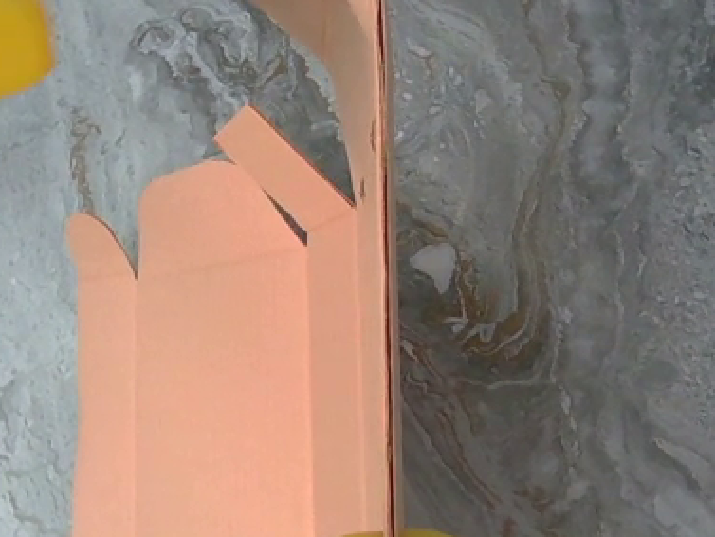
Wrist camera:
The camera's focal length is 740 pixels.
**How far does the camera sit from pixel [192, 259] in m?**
Approx. 0.336 meters.

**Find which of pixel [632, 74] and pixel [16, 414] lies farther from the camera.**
Pixel [16, 414].

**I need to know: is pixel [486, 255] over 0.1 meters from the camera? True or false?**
True.

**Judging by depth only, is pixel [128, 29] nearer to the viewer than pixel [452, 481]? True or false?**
False.

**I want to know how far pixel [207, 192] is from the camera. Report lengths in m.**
Approx. 0.344 meters.

